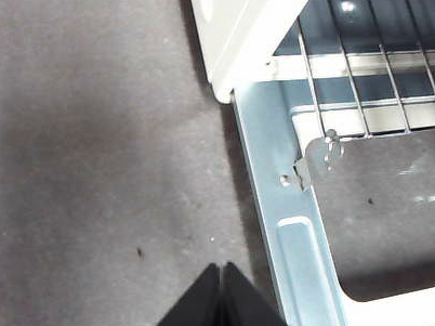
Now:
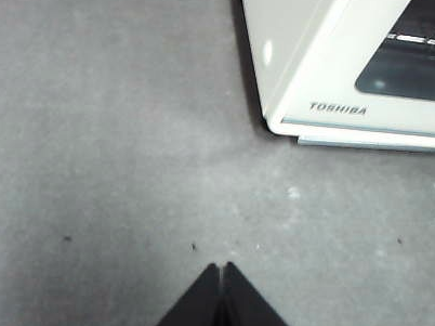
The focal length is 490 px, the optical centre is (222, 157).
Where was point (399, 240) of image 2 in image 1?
[370, 201]
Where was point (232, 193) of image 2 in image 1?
[179, 176]
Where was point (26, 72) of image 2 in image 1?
out of view
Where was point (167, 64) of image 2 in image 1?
[84, 9]
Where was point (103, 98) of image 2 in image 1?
[7, 71]
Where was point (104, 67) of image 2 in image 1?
[3, 26]
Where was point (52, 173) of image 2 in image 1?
out of view
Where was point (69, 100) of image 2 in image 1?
out of view
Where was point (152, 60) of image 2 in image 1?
[64, 5]
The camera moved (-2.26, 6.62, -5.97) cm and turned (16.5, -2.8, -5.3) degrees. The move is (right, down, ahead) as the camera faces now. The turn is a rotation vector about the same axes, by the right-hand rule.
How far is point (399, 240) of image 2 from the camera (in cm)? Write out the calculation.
In image 1: (370, 201)
Lens distortion: small
Corrected for the turn = (370, 201) rotated by (-16.5, 2.8, 5.3) degrees = (397, 370)
Parallax in y = 370 - 240 = 130 px
Pixels from centre = 370 - 157 = 213 px
Depth = (focal length * move down - pixels from centre * move ahead) / parallax = (490 * 6.62 - 213 * (-5.97)) / 130 = (3243.8 - (-1271.61)) / 130 = 4515.41 / 130 = 34.7 cm
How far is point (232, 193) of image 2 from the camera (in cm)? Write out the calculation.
In image 1: (179, 176)
Lens distortion: small
Corrected for the turn = (179, 176) rotated by (-16.5, 2.8, 5.3) degrees = (193, 319)
Parallax in y = 319 - 193 = 126 px
Pixels from centre = 319 - 157 = 162 px
Depth = (focal length * move down - pixels from centre * move ahead) / parallax = (490 * 6.62 - 162 * (-5.97)) / 126 = (3243.8 - (-967.14)) / 126 = 4210.94 / 126 = 33.4 cm
